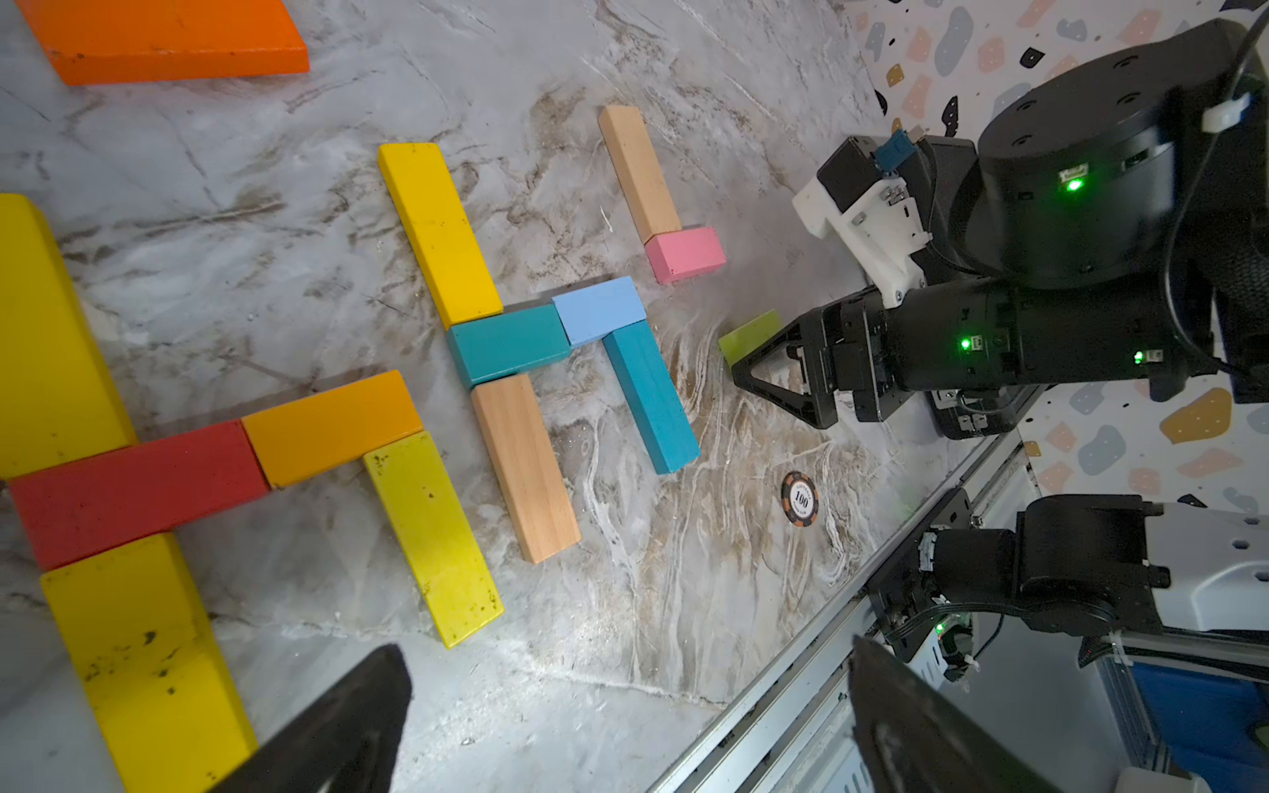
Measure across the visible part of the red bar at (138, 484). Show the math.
Real size ≈ 3.0 cm
Edge pixels: (126, 447), (155, 533)
Size in the image = sqrt((155 - 126)^2 + (533 - 447)^2) = 91 px
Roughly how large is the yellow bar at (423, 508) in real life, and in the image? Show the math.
Real size ≈ 8.8 cm
Edge pixels: (395, 442), (477, 630)
Size in the image = sqrt((477 - 395)^2 + (630 - 442)^2) = 205 px
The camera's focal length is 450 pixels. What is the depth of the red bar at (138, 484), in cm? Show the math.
Depth = focal length * real size / size in the image = 450 * 3.0 / 91 = 14.8 cm
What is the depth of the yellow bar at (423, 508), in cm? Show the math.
Depth = focal length * real size / size in the image = 450 * 8.8 / 205 = 19.3 cm
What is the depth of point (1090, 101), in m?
0.163
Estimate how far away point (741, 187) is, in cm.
38.9
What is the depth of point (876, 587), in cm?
36.6
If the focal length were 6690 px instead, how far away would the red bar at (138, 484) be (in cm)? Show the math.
Depth = focal length * real size / size in the image = 6690 * 3.0 / 91 = 220.5 cm
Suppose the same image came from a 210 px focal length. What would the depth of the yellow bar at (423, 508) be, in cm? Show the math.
Depth = focal length * real size / size in the image = 210 * 8.8 / 205 = 9.0 cm
